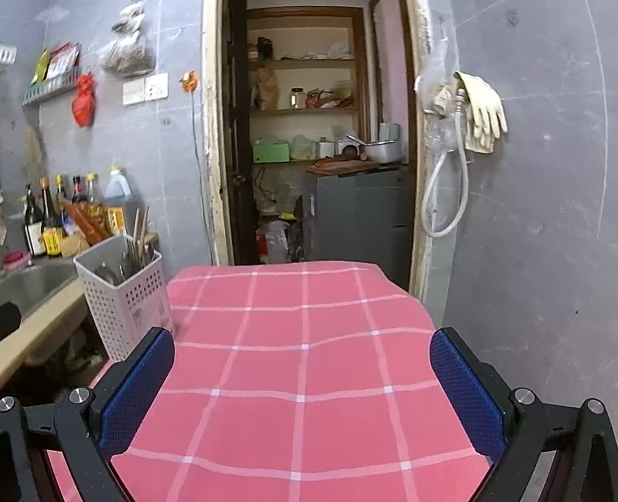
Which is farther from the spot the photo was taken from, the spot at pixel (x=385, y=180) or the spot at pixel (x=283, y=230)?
spot at pixel (x=283, y=230)
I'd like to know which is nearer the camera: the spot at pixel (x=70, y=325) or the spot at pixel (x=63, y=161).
spot at pixel (x=70, y=325)
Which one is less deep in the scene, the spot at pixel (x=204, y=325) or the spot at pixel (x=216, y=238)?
spot at pixel (x=204, y=325)
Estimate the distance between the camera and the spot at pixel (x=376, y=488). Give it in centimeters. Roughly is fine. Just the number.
20
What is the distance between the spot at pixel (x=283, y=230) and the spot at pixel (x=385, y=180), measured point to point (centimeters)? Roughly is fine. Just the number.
84
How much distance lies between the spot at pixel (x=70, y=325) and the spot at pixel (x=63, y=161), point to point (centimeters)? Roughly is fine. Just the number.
70
